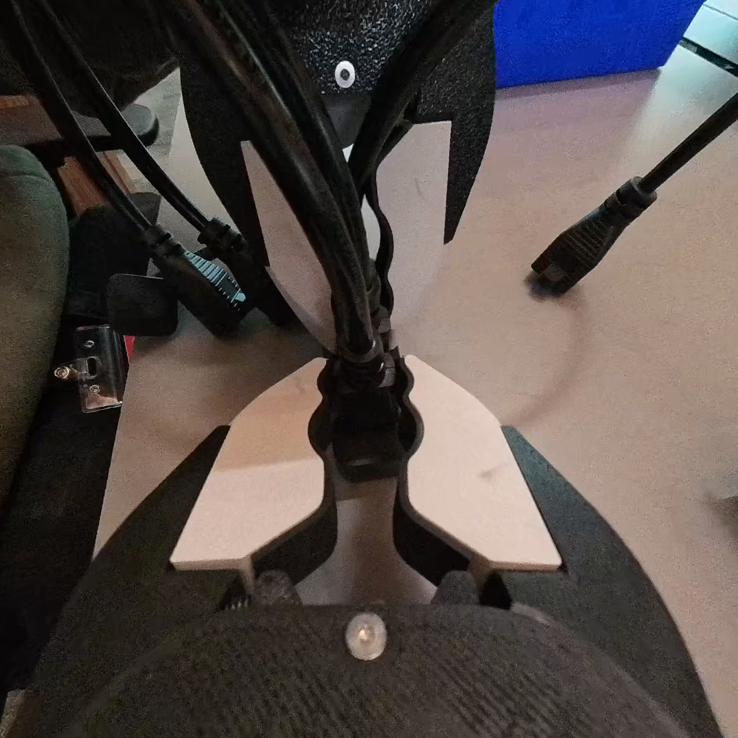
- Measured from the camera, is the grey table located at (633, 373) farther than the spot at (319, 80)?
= Yes.
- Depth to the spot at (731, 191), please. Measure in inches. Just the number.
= 11.2
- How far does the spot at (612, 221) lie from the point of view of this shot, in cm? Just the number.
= 19.7
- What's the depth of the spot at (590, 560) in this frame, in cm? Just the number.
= 6.2
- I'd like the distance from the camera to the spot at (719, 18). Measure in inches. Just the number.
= 19.0
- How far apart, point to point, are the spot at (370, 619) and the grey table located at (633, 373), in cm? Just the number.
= 20.9
